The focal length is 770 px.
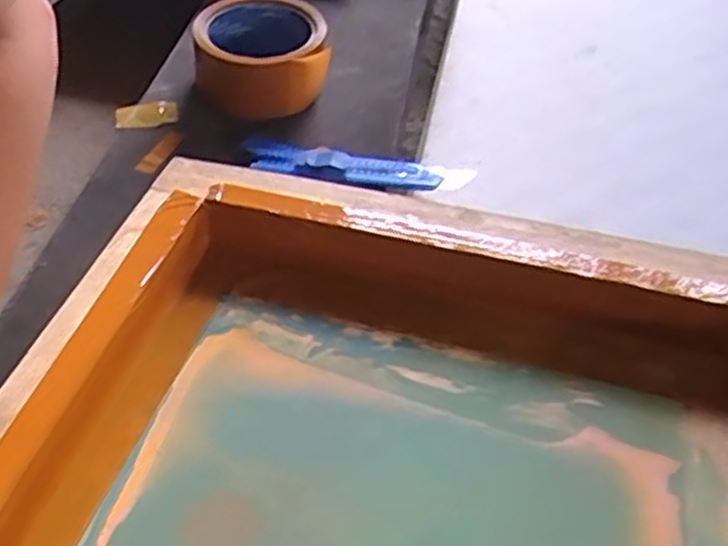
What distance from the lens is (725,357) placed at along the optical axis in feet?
1.35

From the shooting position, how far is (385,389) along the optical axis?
1.291 ft

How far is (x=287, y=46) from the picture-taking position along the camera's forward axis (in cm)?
55.9

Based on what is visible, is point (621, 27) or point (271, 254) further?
point (621, 27)

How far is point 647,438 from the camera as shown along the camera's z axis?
1.261 feet

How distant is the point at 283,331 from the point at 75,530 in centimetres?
15.1

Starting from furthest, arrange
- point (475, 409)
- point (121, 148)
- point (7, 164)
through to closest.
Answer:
point (121, 148)
point (475, 409)
point (7, 164)

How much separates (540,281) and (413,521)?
0.14 m

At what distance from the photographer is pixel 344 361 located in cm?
40.3

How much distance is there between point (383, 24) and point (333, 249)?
276 millimetres

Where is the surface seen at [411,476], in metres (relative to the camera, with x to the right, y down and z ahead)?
(0.019, 0.093, 0.356)

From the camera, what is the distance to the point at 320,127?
57.9 cm

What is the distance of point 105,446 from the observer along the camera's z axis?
0.35 metres

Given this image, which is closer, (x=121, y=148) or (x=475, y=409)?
(x=475, y=409)

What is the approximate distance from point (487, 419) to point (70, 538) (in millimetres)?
203

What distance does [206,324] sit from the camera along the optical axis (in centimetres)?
41.3

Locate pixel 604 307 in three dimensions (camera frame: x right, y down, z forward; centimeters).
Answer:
(11.7, 1.8, 41.6)

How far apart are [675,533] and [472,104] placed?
1.152 ft

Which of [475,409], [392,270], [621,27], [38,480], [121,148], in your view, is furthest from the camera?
[621,27]

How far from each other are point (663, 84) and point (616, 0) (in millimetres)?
136

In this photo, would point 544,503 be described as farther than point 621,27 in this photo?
No

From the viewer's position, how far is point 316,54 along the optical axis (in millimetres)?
540

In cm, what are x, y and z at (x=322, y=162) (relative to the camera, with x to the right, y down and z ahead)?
(-3.0, -7.1, 50.4)
